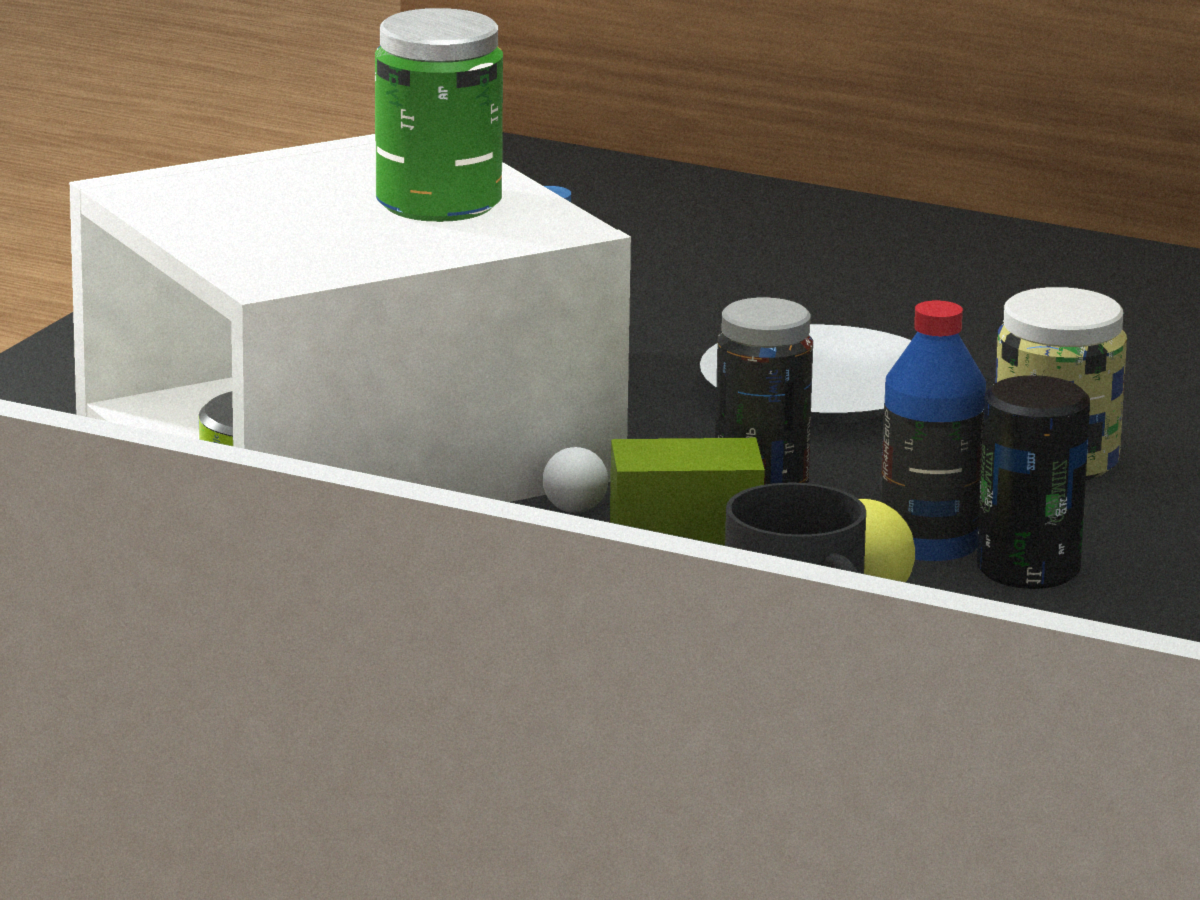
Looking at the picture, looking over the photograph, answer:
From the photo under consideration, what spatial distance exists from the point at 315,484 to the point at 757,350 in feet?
1.79

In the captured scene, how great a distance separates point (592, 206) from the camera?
11.933 ft

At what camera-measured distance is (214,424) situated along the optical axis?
120.69 inches

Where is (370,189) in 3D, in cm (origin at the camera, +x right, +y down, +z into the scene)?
(-15.4, -17.4, 314.1)

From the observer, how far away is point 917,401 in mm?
2961

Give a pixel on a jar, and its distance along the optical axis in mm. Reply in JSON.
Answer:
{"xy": [767, 383], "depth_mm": 3024}

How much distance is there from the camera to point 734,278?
3.49 m

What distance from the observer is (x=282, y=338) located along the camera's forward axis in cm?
295.1

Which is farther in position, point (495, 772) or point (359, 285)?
point (359, 285)

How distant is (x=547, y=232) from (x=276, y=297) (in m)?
0.21

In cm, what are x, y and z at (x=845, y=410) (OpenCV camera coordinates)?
(16.9, -2.7, 323.1)

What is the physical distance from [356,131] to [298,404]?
9.802 ft

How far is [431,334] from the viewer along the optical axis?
9.863ft

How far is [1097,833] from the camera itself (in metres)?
2.40

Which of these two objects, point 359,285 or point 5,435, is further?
point 359,285

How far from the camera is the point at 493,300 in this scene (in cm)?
302.1

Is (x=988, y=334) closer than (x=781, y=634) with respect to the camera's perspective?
No

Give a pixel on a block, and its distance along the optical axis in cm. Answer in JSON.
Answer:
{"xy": [681, 483], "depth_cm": 298.1}

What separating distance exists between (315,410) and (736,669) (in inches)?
23.29
